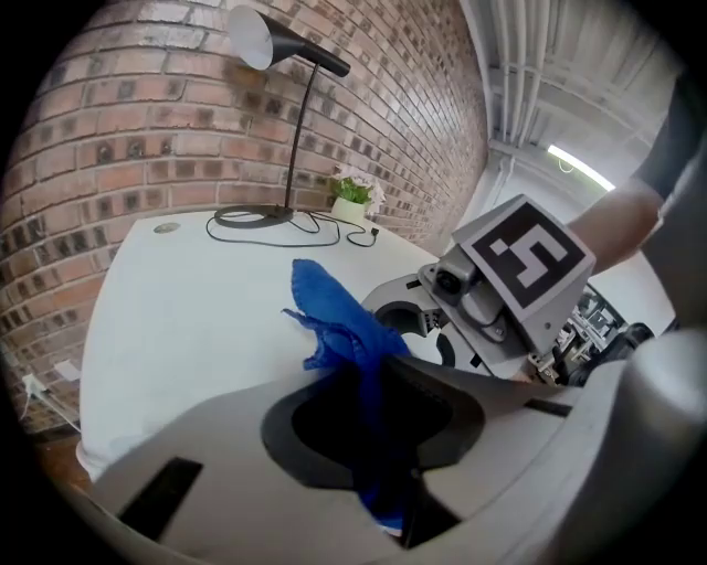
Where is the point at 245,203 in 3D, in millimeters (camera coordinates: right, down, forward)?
(-342, -202, 382)

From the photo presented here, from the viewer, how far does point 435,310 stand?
0.126m

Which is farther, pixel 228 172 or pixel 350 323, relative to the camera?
pixel 228 172

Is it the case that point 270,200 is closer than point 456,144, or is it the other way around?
point 270,200

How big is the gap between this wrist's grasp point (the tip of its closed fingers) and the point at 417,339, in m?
0.122

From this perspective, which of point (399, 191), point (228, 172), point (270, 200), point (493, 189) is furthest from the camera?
point (493, 189)

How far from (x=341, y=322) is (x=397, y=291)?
60 millimetres

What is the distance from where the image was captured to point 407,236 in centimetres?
137.3

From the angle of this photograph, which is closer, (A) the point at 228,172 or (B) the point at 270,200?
(A) the point at 228,172

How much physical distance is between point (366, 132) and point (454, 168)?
1.295m

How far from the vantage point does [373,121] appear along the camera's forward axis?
514mm

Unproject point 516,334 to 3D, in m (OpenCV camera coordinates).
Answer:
(0.105, 0.042, 0.090)

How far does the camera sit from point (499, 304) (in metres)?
0.097

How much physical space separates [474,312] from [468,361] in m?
0.034

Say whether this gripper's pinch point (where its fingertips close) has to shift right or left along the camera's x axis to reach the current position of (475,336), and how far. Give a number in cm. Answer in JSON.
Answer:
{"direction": "right", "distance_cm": 6.7}

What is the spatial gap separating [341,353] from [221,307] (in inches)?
5.96

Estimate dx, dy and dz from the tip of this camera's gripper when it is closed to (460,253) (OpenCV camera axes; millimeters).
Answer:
(59, -69, 0)

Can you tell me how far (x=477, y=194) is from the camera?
260.9 cm

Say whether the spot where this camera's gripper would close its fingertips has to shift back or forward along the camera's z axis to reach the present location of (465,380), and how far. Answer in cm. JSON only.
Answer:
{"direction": "back", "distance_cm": 5.4}

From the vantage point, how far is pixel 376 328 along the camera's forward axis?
0.108 meters

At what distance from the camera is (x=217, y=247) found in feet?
0.718

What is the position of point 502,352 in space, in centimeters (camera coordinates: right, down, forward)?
(9.1, 5.3, 8.8)

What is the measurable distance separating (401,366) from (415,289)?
0.235 ft

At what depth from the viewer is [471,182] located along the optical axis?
2159mm

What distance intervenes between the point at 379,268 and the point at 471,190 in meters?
3.049

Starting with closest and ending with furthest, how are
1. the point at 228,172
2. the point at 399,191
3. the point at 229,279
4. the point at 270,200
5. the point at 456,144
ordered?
1. the point at 229,279
2. the point at 228,172
3. the point at 270,200
4. the point at 399,191
5. the point at 456,144

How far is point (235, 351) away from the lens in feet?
0.383
